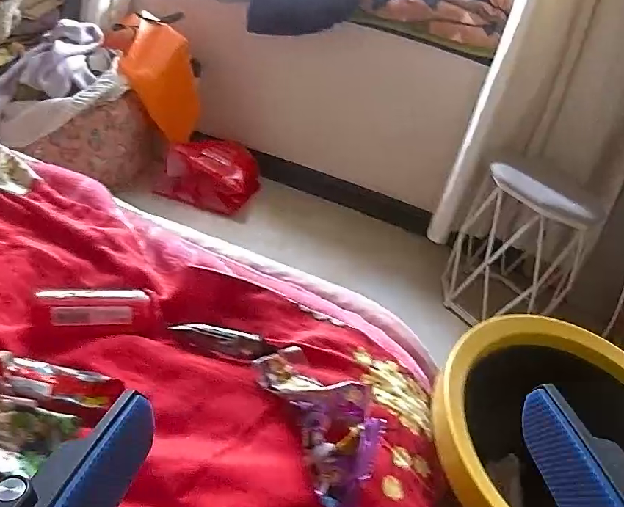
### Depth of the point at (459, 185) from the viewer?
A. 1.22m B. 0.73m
A. 1.22m

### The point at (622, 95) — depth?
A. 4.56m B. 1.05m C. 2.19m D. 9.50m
B. 1.05m

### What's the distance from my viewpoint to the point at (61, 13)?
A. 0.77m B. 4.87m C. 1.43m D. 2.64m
C. 1.43m

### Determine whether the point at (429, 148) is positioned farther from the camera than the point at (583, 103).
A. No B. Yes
B. Yes

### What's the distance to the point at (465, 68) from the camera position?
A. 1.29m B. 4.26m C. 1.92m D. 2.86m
A. 1.29m

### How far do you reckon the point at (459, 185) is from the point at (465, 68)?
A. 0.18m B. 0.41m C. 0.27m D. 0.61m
B. 0.41m

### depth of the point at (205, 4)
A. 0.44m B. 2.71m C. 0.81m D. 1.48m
D. 1.48m

